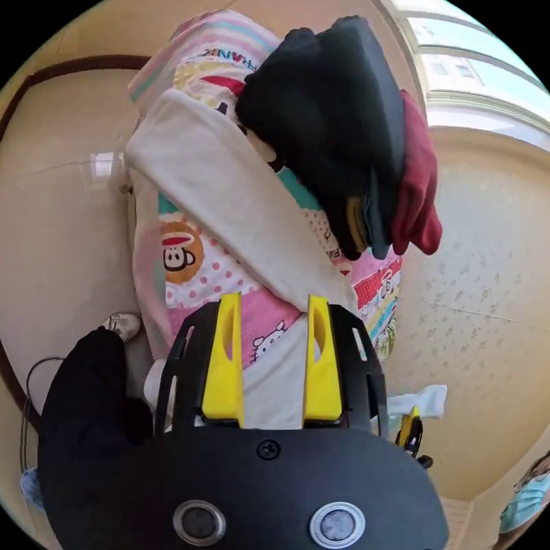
> From where this photo was taken, how far away is point <239, 166>? In cm, please. A rough figure will do.
25
> point <198, 259> vs point <265, 380>, which is further away
point <265, 380>
> Tell me how far into the scene point <425, 215> sits, measured from the camera. In cm, please. A rough figure will do.
31
> Figure out the depth difference between point <408, 357> and the closer point <308, 236>
In cm, please. A rough figure will do.
113
> Under 20 cm from the camera, point <362, 211>?
No
> Point <198, 259> and point <362, 211>: distance? In cm, please. A rough figure will do.
34
